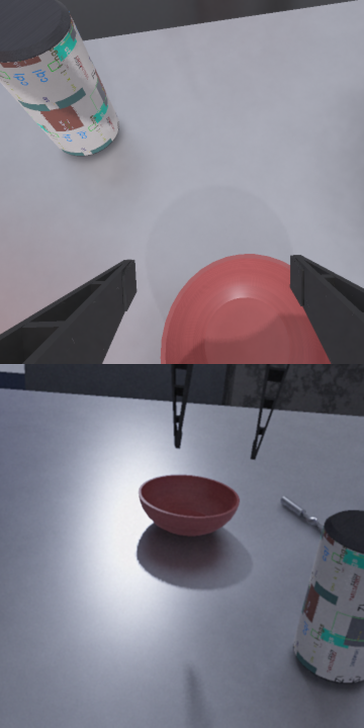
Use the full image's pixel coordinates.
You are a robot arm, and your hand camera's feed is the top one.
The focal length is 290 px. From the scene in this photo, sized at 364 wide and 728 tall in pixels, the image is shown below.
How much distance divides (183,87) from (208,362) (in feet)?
0.871

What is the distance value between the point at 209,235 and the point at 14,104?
0.257 metres

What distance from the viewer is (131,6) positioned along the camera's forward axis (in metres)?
1.815

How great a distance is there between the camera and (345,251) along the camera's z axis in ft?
0.756

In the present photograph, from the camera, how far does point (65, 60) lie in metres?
0.205

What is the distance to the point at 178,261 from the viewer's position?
0.242 metres

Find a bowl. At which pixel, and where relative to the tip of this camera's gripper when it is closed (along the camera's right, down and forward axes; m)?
[240, 316], offset (0.030, 0.060, 0.081)

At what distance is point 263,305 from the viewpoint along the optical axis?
0.709 feet

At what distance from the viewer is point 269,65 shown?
1.080 feet

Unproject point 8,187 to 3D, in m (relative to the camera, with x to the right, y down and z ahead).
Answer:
(-0.161, 0.006, 0.289)

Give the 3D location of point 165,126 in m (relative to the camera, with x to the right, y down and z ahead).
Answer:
(-0.016, -0.057, 0.303)

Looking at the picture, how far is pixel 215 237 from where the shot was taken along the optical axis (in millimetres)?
247

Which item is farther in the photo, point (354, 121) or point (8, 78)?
point (354, 121)

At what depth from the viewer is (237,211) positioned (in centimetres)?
25.5

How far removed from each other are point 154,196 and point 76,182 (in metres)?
0.076

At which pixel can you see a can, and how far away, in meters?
(46, 71), 0.202 meters

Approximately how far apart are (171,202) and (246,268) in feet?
0.300

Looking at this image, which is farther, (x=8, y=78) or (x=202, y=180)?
(x=202, y=180)
